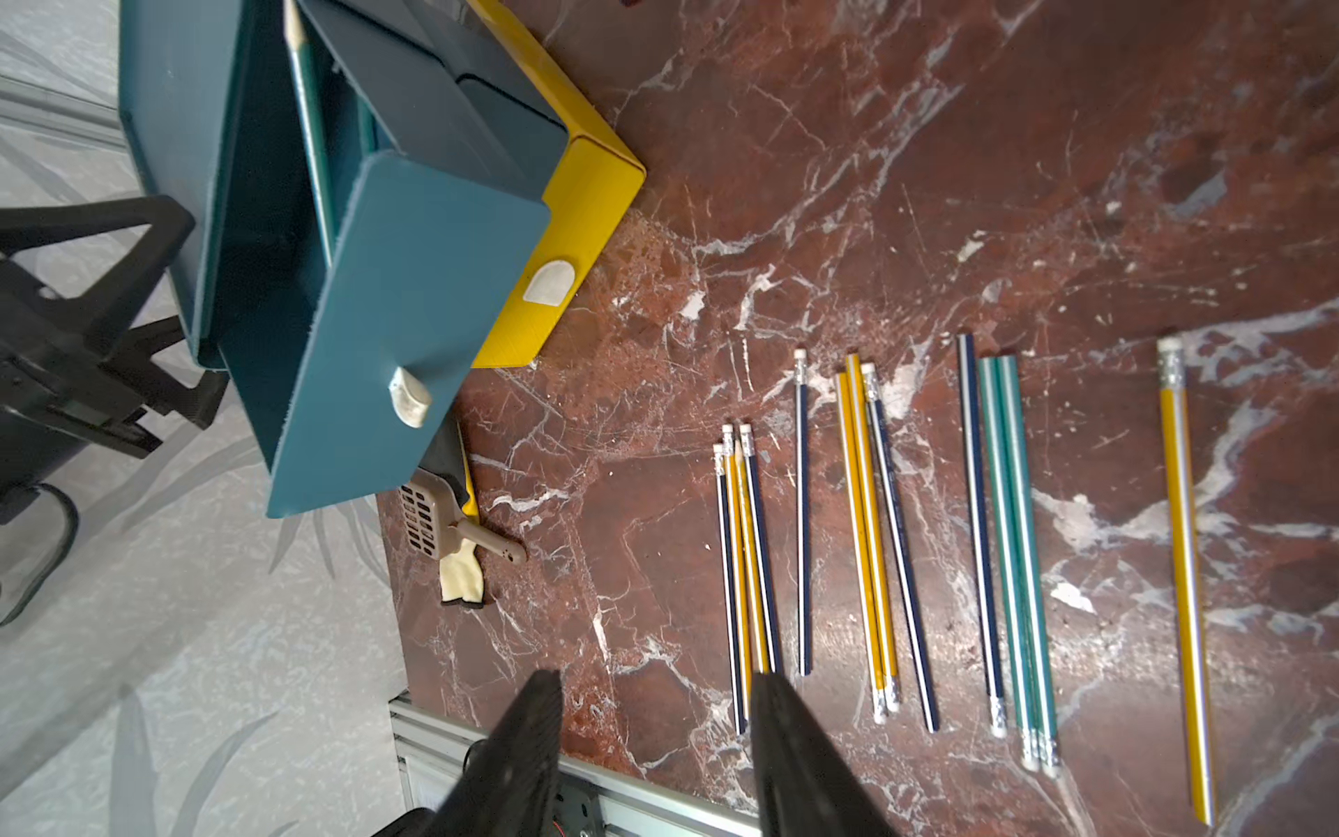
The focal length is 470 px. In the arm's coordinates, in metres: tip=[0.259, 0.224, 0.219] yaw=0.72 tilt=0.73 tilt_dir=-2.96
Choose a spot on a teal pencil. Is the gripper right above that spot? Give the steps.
Teal pencil: pixel (295, 36)
Spot straight below the gripper: (888, 486)
Offset right in the picture: about -0.160 m
Offset up in the picture: about 0.168 m
Picture right, in the arm's axes = (cos(yaw), sin(yaw)) = (cos(0.72), sin(0.72)) = (0.752, 0.659)
Picture up, in the arm's axes = (-sin(yaw), cos(yaw)) = (-0.659, 0.752)
Move = offset right * picture right + offset up * picture up = -0.160 * (0.752, 0.659) + 0.168 * (-0.659, 0.752) = (-0.231, 0.021) m
Goal = tip + move = (0.259, 0.224) + (-0.231, 0.021) = (0.028, 0.245) m
Distance to move = sqrt((-0.231)^2 + 0.021^2) = 0.232 m
Lined up (within 0.02 m)? 0.232 >= 0.02, so no
